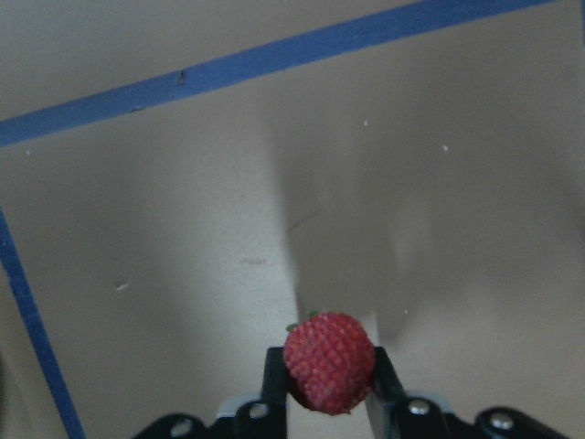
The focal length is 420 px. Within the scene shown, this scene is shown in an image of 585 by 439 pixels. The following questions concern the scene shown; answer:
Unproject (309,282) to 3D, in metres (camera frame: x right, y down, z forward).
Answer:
(0.006, 0.024, 0.165)

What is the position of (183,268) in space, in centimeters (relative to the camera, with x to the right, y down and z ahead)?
(-4.5, 1.9, 17.2)

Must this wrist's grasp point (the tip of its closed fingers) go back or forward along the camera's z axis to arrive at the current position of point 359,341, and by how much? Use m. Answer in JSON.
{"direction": "back", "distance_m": 0.023}

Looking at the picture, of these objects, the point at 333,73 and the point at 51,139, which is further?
the point at 51,139

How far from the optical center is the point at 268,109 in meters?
0.152

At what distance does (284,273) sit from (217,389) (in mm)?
63

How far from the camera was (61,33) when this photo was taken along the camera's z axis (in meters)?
0.158

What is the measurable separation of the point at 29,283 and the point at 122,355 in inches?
2.03

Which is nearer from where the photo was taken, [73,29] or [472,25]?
[472,25]

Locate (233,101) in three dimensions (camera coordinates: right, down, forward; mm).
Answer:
(-22, -43, 153)

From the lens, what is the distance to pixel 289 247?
6.41 inches

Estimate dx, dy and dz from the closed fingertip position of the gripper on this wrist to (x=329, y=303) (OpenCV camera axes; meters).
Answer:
(0.002, -0.026, 0.005)

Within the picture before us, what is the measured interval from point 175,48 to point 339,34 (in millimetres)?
59

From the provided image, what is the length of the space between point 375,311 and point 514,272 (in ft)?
0.170

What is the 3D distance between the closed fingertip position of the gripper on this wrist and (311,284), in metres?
0.034

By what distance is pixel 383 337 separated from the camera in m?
0.165

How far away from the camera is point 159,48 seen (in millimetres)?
153

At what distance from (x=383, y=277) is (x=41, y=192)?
0.143m

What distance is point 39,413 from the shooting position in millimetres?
203

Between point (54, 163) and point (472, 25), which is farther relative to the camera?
point (54, 163)

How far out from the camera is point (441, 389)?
0.547ft

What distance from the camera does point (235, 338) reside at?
176mm

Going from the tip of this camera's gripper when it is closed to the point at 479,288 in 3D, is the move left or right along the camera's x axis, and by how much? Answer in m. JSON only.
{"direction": "right", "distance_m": 0.056}

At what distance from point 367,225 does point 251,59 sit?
0.072 meters

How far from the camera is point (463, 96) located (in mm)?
141
